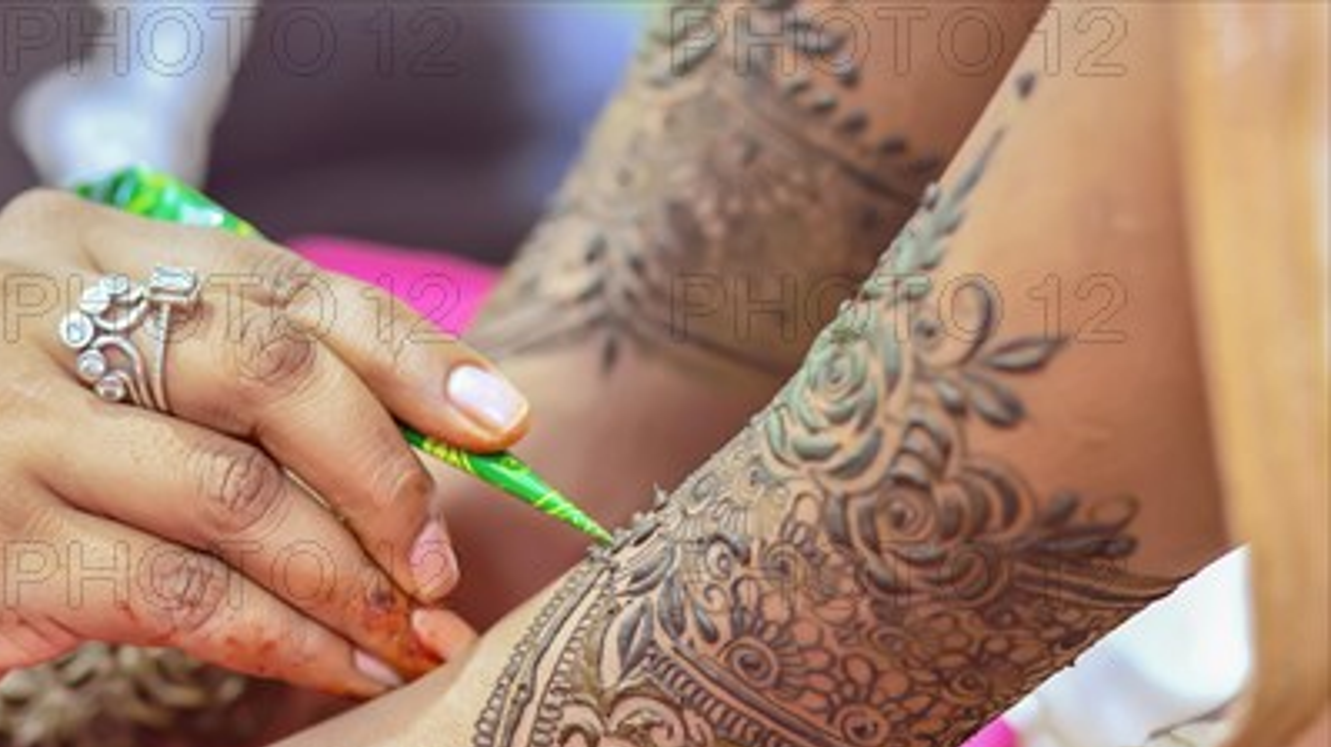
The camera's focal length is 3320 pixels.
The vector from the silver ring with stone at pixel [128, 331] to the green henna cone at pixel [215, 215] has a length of 54 millimeters.
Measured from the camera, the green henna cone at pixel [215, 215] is 605 millimeters away.
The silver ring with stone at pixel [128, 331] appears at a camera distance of 560 millimeters.
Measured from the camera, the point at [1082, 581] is 495 millimeters away.
